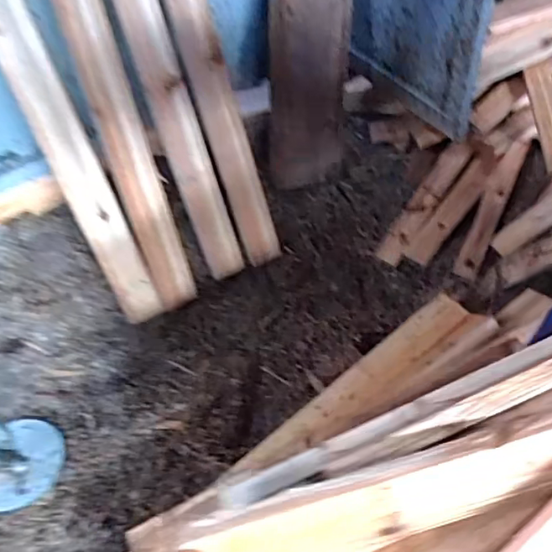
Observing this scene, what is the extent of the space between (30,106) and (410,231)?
22.03 inches

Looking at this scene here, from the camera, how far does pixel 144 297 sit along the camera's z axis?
33.62 inches

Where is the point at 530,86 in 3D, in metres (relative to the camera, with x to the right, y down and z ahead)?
(0.401, -0.298, 0.816)

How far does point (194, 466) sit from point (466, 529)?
0.442m

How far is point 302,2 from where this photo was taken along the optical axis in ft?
2.638

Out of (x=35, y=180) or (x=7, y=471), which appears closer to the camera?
(x=7, y=471)

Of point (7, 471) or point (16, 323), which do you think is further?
point (16, 323)

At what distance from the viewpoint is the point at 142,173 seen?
2.576 feet

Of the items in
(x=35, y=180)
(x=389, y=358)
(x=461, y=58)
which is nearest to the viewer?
(x=389, y=358)

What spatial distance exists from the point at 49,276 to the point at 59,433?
0.845ft

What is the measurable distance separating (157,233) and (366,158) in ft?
1.402

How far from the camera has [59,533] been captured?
2.368 feet

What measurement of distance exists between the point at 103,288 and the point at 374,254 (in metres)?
0.429

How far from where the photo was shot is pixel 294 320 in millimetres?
857

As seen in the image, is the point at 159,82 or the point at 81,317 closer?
the point at 159,82

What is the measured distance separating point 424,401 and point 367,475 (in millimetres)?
76

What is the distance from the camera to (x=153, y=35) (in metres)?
0.709

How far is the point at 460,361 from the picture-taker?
23.93 inches

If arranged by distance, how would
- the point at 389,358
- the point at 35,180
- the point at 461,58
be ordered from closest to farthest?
1. the point at 389,358
2. the point at 461,58
3. the point at 35,180

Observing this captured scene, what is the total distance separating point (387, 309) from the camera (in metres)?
0.855

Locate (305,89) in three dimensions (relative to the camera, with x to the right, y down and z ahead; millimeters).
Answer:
(51, -296, 875)

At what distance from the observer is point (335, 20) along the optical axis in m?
0.835

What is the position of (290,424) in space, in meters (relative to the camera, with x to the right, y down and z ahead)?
(0.022, 0.182, 0.702)
